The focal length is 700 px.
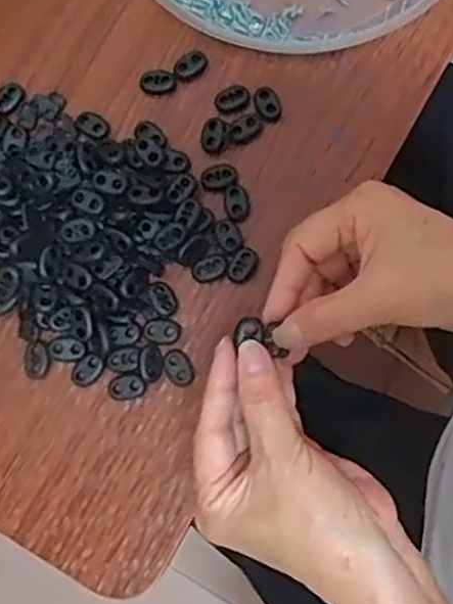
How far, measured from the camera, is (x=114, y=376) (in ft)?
1.377

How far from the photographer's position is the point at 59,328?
416mm

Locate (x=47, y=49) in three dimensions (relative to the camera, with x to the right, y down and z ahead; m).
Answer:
(-0.114, -0.164, 0.459)

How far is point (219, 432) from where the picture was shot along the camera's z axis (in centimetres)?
33.4

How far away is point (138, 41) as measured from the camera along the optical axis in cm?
44.8

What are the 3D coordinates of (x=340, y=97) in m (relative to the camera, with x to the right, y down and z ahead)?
(0.071, -0.128, 0.425)

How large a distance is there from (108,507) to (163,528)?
3.4 centimetres

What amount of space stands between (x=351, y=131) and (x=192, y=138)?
0.098m

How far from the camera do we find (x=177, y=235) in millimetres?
415

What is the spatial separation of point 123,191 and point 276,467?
194mm

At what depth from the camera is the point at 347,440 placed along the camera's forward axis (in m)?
0.549

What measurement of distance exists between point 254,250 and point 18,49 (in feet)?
0.672

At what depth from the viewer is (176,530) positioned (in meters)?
0.407

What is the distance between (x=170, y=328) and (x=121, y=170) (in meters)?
0.099

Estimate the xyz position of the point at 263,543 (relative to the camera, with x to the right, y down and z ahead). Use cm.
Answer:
(1.7, 10.6, 31.2)

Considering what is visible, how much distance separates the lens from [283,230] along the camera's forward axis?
16.35 inches

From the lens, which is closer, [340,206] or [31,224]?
[340,206]

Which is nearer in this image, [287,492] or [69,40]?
[287,492]

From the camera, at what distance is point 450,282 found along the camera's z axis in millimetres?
298

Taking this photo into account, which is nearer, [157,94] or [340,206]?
[340,206]

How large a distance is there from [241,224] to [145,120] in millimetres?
91
